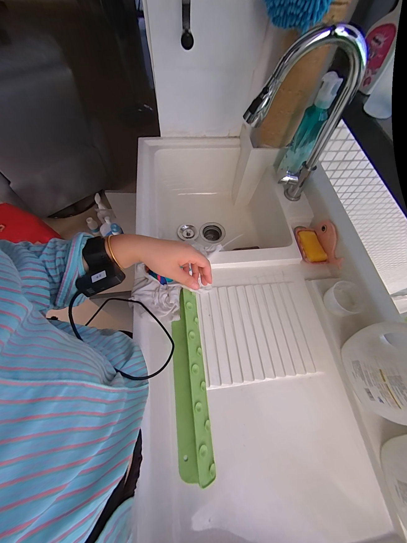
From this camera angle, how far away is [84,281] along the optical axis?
0.339m

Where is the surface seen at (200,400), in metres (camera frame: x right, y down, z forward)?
(-0.007, 0.263, 0.437)

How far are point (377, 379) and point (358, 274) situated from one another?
0.265 m

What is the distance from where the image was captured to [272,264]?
62.9 cm

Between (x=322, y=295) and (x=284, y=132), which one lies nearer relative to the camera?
(x=322, y=295)

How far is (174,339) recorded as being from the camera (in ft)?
1.653

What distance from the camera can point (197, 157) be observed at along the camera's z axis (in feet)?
2.836

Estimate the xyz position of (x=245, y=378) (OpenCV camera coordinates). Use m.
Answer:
(0.095, 0.242, 0.486)

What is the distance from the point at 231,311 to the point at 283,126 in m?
0.612

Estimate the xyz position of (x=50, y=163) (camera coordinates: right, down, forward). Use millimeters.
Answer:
(-900, -638, 1260)

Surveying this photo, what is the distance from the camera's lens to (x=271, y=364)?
511 mm

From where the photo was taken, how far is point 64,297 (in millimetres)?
351

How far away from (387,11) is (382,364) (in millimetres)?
799

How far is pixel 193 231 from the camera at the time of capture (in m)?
0.881

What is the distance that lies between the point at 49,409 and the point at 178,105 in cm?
89.4

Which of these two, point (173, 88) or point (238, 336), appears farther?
point (173, 88)

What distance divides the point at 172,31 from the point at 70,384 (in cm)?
86.0

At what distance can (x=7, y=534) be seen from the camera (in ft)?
0.418

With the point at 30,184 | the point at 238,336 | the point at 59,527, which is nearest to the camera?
the point at 59,527

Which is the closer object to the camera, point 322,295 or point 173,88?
point 322,295

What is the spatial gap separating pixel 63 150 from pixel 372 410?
1.721 meters

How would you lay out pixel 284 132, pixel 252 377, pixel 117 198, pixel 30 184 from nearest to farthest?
pixel 252 377, pixel 284 132, pixel 117 198, pixel 30 184

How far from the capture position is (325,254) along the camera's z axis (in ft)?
2.102
